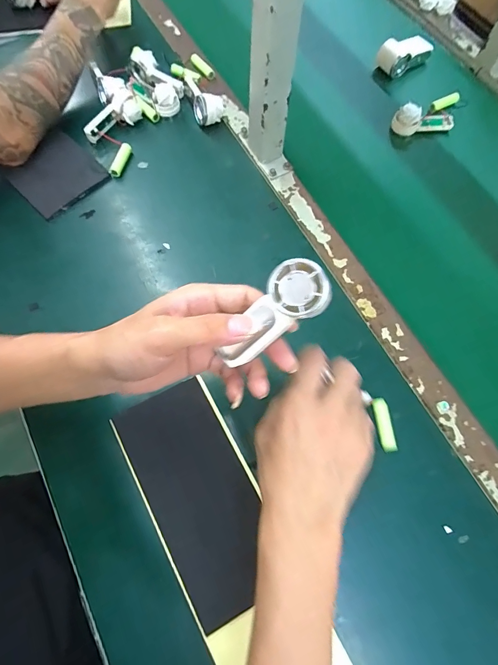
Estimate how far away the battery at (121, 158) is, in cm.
54.1
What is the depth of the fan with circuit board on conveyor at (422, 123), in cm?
56.7
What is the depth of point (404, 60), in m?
0.60
